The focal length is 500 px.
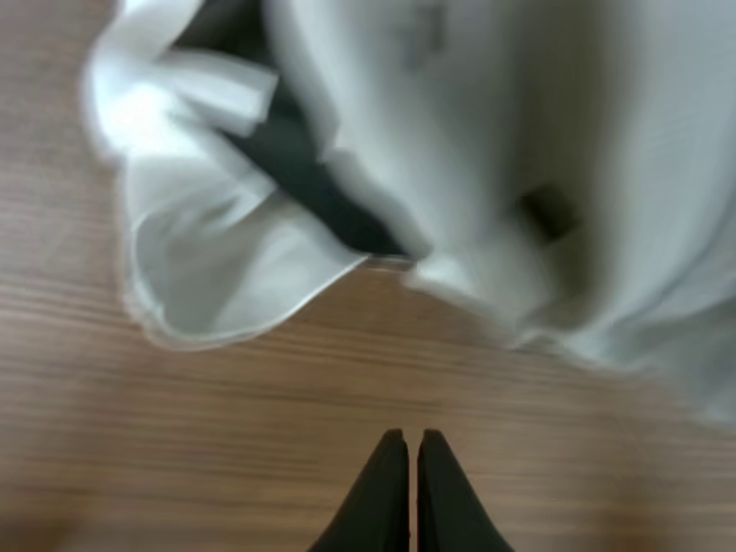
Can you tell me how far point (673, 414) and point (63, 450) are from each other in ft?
0.899

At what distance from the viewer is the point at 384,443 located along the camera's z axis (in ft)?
0.285

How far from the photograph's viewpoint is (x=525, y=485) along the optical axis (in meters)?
0.253

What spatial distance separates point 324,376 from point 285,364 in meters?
0.016

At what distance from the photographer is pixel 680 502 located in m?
0.277

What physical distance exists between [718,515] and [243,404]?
0.300 metres

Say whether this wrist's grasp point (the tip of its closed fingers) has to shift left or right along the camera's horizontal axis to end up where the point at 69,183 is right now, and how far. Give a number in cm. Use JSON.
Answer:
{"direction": "left", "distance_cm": 9.5}

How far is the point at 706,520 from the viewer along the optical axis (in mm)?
291

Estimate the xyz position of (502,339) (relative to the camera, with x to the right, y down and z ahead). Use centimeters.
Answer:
(5.4, 2.6, 19.6)

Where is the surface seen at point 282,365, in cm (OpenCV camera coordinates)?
(-3.2, 3.5, 19.6)

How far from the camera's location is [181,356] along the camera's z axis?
19.0 centimetres

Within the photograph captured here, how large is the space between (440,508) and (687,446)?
25.0 centimetres

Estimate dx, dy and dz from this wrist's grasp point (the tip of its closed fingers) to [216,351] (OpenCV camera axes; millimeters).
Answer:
(-64, -6, 95)

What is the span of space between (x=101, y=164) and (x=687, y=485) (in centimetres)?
32.3

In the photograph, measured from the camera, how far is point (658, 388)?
219 mm

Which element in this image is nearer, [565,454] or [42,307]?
[42,307]

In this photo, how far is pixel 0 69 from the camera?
0.136 m

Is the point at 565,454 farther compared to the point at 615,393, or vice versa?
the point at 565,454

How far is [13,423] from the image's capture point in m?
0.203

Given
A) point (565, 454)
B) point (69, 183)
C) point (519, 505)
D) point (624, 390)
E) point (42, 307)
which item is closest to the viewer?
point (69, 183)

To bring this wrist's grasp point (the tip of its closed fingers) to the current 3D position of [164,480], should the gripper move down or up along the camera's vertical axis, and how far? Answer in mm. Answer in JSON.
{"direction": "down", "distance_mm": 56}

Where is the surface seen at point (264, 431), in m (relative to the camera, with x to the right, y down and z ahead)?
(-0.043, 0.066, 0.215)

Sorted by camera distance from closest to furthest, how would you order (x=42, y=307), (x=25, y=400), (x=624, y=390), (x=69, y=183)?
(x=69, y=183) < (x=42, y=307) < (x=25, y=400) < (x=624, y=390)

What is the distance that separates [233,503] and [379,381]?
0.101 m

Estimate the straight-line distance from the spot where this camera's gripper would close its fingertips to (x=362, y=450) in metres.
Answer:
0.140

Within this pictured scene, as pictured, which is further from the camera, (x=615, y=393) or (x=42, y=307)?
(x=615, y=393)

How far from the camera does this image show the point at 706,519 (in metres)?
0.290
